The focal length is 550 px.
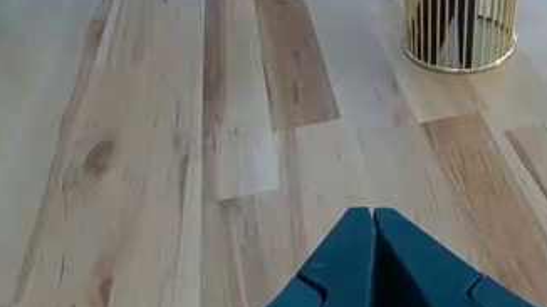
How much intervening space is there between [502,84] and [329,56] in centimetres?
12.3

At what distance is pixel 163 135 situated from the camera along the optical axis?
13.91 inches

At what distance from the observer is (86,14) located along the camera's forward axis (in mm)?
507

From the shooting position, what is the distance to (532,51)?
352 millimetres

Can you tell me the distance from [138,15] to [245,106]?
0.606 ft

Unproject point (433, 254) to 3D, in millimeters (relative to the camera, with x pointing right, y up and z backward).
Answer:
(24, -15, -81)

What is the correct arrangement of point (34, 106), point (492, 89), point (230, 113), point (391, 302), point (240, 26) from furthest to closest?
point (240, 26), point (34, 106), point (230, 113), point (492, 89), point (391, 302)

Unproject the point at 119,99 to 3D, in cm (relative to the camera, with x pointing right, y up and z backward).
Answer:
(-10.6, 3.8, -39.2)

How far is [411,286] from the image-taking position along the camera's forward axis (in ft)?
0.241

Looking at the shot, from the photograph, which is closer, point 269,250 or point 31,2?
point 269,250

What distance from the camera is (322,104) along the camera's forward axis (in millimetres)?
349

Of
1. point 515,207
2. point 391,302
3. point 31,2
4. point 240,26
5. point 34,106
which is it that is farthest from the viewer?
point 31,2

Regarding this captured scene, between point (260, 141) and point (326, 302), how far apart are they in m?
0.267

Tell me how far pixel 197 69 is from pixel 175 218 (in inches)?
5.70

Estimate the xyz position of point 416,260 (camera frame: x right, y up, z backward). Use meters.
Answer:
(0.021, -0.016, -0.079)

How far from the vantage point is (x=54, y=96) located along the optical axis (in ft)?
1.344

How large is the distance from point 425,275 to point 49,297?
0.242 meters

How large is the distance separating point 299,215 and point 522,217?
11.1cm

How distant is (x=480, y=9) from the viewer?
1.075 feet

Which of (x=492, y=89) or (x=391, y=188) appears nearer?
(x=391, y=188)

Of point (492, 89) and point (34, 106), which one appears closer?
point (492, 89)

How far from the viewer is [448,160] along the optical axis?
292mm

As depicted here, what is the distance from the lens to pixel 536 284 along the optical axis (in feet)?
0.748
